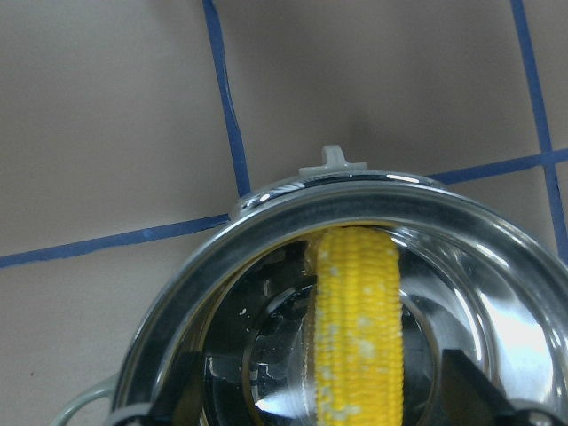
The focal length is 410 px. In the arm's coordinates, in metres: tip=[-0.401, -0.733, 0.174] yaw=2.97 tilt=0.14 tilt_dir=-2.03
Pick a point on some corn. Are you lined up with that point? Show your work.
Corn: at (358, 339)
Going straight down, the gripper lands at: (298, 304)
Offset right in the image ≈ 0.031 m
Offset up in the image ≈ -0.013 m
Image right, in the arm's axes = (cos(yaw), sin(yaw)) = (cos(2.97), sin(2.97)) = (-0.985, 0.171)
Image up, in the arm's axes = (-sin(yaw), cos(yaw)) = (-0.171, -0.985)
Move = offset right × image right + offset up × image up = 0.031 × (-0.985, 0.171) + (-0.013) × (-0.171, -0.985) = (-0.028, 0.018) m
Target = tip + move = (-0.401, -0.733) + (-0.028, 0.018) = (-0.429, -0.715) m
Length of the move = √((-0.028)² + 0.018²) = 0.033 m
Lined up (within 0.02 m)? 0.033 ≥ 0.02, so no
